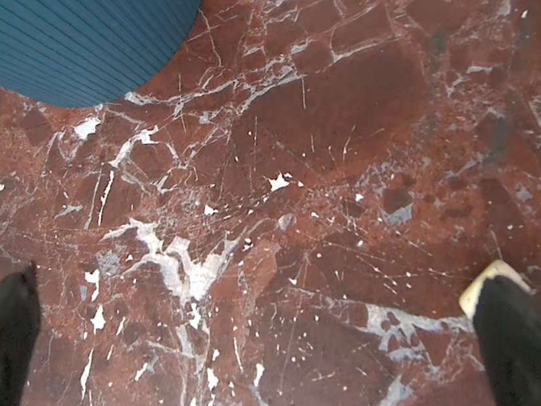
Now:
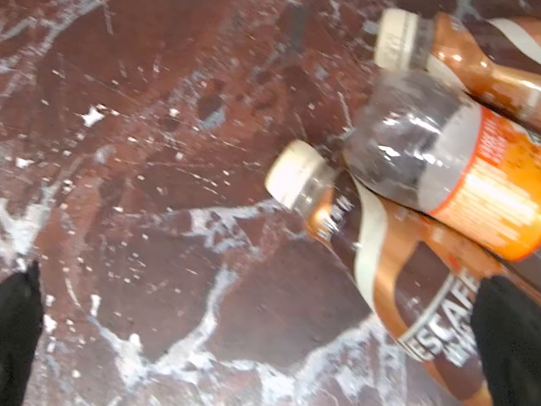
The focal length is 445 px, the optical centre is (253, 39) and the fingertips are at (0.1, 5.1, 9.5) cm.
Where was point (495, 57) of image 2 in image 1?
out of view
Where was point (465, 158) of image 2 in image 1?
out of view
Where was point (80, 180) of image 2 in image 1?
[259, 242]
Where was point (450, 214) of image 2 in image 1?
out of view
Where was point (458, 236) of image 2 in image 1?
out of view
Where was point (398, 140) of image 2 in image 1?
out of view
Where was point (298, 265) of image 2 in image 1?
[484, 402]
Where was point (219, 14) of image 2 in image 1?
[414, 111]
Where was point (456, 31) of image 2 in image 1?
out of view
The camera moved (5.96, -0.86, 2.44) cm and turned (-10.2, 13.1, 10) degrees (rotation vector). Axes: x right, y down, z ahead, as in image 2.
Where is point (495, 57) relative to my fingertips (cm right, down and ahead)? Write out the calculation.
Same point in image 1: out of view, so can't triangulate
Depth ≈ 22.3 cm
Right of the camera = (x − centre x) × depth ÷ focal length = (495 − 253) × 22.3 ÷ 445 = 12.1 cm
Down from the camera = (y − centre y) × depth ÷ focal length = (57 − 39) × 22.3 ÷ 445 = 0.9 cm
From the fingertips = (right, down, depth) − fingertips = (12.1, 0.9, 22.3) − (0.1, 5.1, 9.5) = (12.0, -4.2, 12.8) cm
Between the fingers? no
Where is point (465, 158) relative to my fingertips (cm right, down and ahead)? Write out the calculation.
Same point in image 1: out of view, so can't triangulate
Depth ≈ 19.9 cm
Right of the camera ≈ 9.5 cm
Down from the camera ≈ 5.0 cm
From the fingertips = (right, down, depth) − fingertips = (9.5, 5.0, 19.9) − (0.1, 5.1, 9.5) = (9.4, -0.1, 10.4) cm
Between the fingers? no
